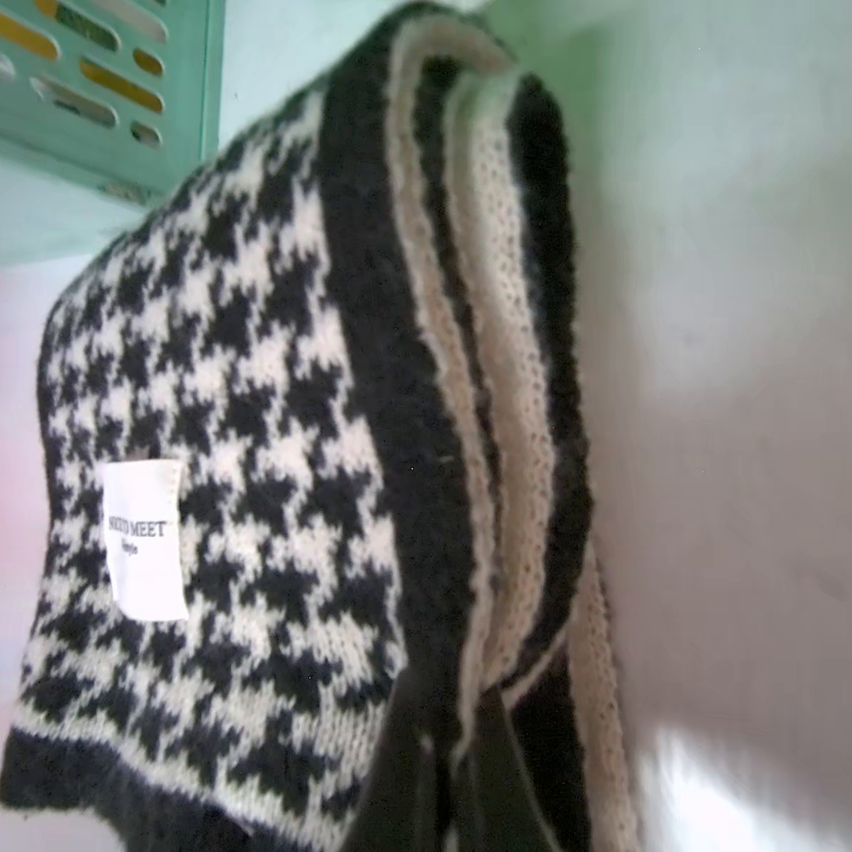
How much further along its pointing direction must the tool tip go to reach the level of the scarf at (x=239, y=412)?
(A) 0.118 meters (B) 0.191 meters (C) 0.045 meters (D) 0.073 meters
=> (C)
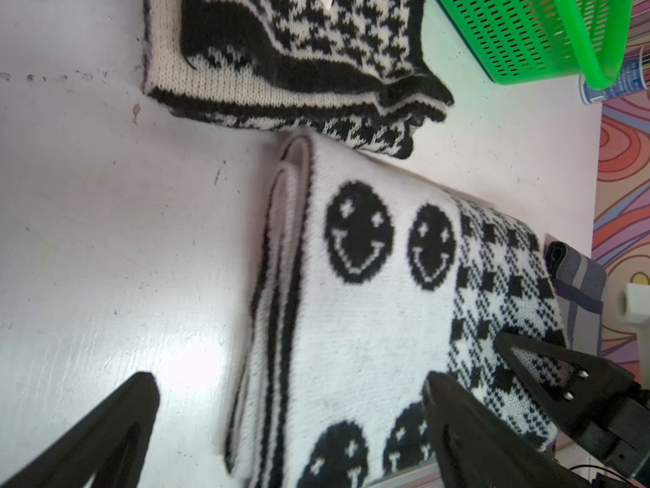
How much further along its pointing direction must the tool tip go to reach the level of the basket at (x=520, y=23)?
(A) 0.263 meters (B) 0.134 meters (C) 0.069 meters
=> (A)
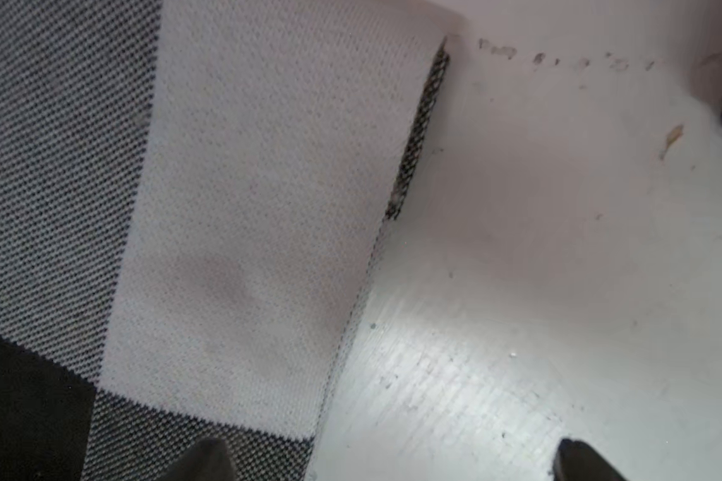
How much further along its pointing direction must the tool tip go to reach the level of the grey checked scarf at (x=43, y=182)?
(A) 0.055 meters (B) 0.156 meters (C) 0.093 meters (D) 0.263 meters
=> (A)
